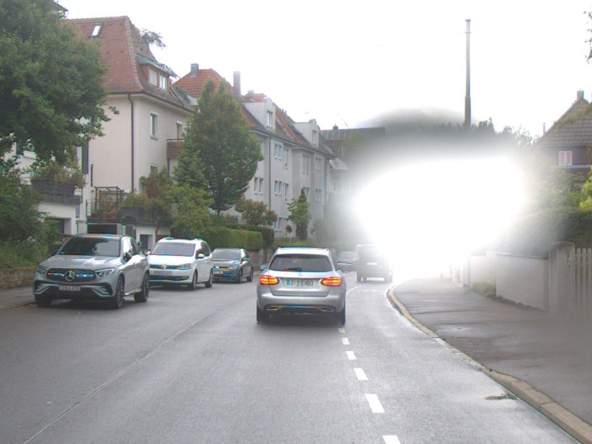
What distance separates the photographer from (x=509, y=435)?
7.05 meters

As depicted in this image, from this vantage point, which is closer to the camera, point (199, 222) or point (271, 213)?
point (199, 222)

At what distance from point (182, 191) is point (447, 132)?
1562 centimetres

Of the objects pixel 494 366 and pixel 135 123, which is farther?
pixel 135 123

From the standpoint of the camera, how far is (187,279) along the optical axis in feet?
101

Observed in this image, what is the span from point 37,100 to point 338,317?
9.09 m

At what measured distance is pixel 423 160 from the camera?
52.7 m

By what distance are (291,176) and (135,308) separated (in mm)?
60322

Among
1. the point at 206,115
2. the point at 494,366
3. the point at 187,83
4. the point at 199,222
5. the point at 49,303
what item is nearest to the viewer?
the point at 494,366

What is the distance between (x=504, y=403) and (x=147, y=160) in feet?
158

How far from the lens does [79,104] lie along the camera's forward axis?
2437 centimetres

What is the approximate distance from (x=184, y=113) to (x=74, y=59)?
37129mm

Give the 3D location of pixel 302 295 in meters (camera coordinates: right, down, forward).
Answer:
(0.12, 1.30, 17.02)

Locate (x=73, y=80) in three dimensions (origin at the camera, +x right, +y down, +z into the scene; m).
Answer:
(-5.67, -3.42, 23.83)

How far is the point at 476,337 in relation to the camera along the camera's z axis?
14.7 meters

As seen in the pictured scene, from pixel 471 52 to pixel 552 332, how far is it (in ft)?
54.2

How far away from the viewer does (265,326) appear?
1670 centimetres

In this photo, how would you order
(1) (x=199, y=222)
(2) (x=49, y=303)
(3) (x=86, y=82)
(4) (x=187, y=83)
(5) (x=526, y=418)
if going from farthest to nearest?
(4) (x=187, y=83) → (1) (x=199, y=222) → (3) (x=86, y=82) → (2) (x=49, y=303) → (5) (x=526, y=418)

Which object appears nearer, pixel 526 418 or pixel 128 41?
pixel 526 418

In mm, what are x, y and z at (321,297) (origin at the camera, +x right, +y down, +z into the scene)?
(467, 1330, 17014)

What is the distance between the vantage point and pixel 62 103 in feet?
78.0

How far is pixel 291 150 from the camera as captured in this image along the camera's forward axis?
8016cm

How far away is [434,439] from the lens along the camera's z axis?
276 inches
